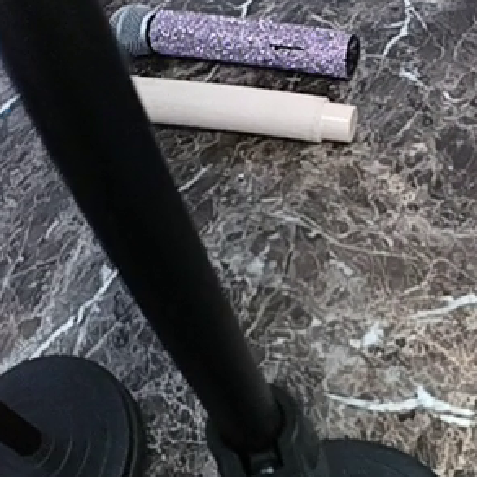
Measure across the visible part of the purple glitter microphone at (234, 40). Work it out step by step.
Actual size ≈ 3.8 cm
Endpoints: (232, 63), (237, 17)
Size in the image = sqrt((237 - 232)^2 + (63 - 17)^2) = 46 px
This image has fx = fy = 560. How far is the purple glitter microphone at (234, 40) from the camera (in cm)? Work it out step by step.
Depth = focal length * actual size / size in the image = 560 * 3.8 / 46 = 46.3 cm
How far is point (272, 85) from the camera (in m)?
0.432
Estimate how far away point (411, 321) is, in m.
0.281
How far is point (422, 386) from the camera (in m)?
0.258
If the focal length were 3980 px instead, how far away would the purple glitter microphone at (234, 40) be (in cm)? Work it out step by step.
Depth = focal length * actual size / size in the image = 3980 * 3.8 / 46 = 328.8 cm
